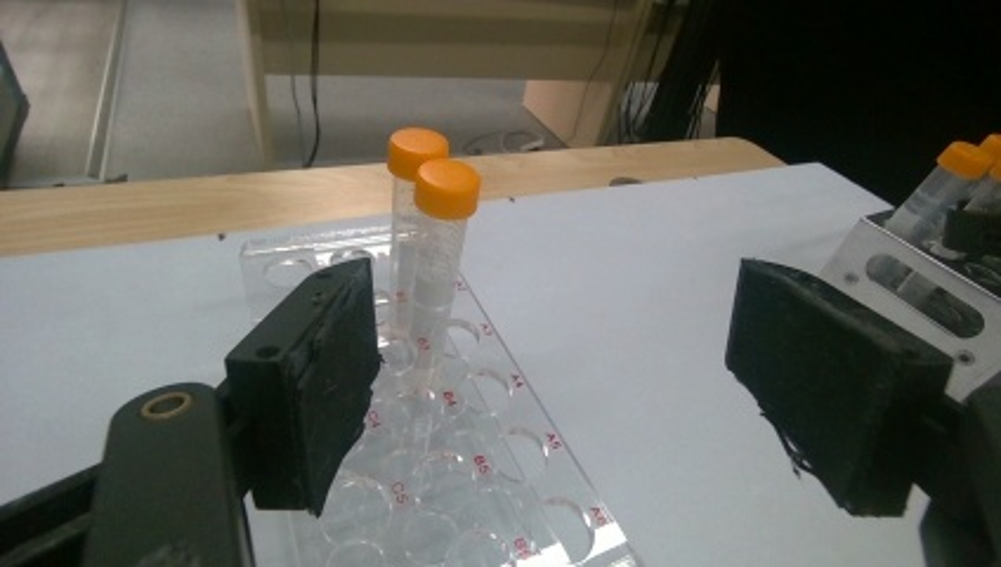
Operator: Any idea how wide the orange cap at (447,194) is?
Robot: 0.020 meters
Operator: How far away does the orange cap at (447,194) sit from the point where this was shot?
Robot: 0.157 meters
